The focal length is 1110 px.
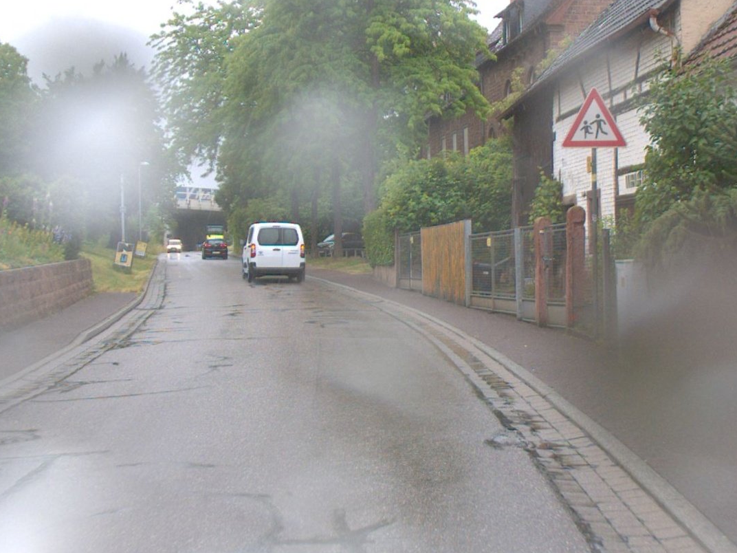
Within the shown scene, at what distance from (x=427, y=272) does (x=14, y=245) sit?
9.40 metres

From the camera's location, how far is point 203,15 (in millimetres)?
65213

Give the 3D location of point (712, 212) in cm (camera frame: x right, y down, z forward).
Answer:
(314, -55, 1003)

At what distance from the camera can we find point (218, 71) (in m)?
65.3

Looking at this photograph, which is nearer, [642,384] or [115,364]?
[642,384]

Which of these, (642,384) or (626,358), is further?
(626,358)

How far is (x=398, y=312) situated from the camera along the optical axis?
69.2ft

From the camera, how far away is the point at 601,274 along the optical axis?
14126 mm

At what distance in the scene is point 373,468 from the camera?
23.3ft

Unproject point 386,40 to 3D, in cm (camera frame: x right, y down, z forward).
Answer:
(59, -763, 3749)

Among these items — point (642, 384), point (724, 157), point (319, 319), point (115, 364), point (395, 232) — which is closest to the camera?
point (642, 384)

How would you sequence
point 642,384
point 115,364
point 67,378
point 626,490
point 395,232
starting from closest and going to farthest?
point 626,490 < point 642,384 < point 67,378 < point 115,364 < point 395,232

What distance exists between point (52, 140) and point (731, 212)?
28381 millimetres

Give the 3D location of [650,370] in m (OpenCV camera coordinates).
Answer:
(2.86, 0.91, 11.21)

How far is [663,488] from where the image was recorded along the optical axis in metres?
6.42

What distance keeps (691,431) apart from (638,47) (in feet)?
44.6

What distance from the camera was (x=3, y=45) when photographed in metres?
71.8

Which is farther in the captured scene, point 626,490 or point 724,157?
point 724,157

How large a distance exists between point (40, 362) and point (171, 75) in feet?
179

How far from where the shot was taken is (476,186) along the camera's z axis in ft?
101

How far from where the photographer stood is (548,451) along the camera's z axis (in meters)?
7.73

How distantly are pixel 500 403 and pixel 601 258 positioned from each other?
483 centimetres

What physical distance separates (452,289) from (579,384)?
1337 cm
